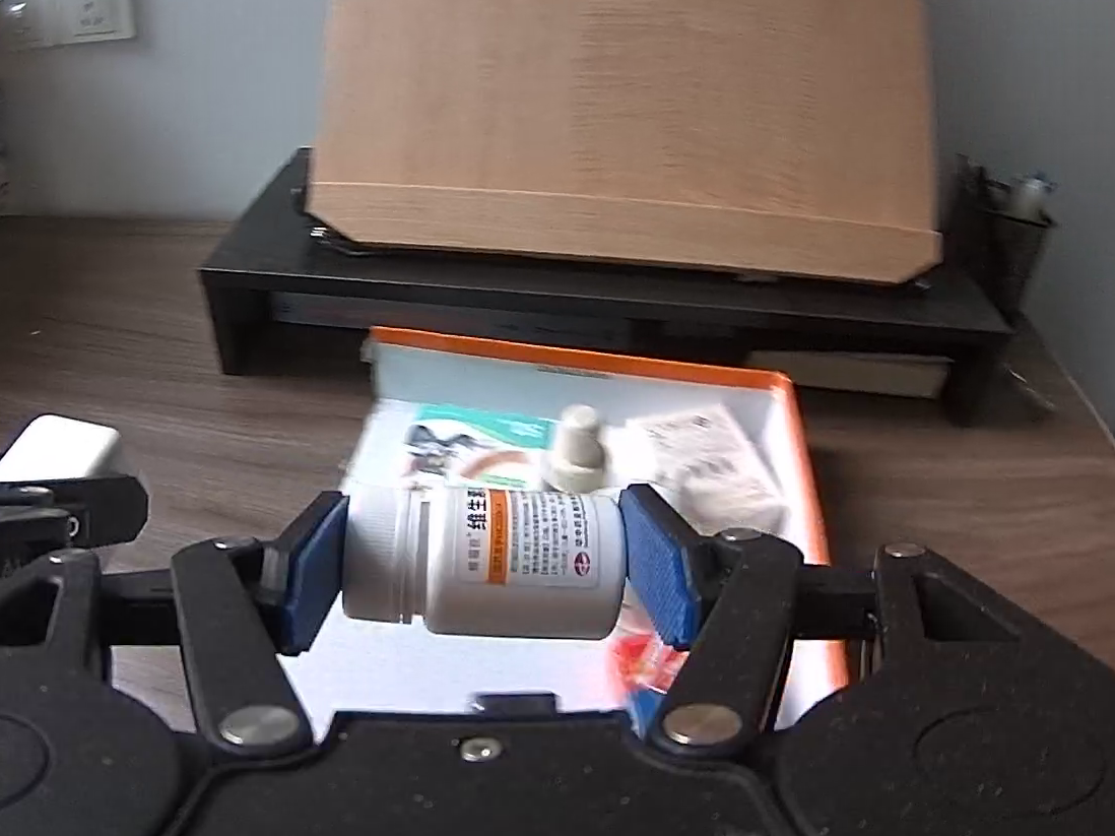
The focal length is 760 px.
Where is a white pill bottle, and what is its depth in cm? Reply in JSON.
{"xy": [462, 559], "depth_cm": 12.6}
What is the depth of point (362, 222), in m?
0.420
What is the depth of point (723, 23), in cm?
41.9
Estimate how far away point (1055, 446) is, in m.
0.396
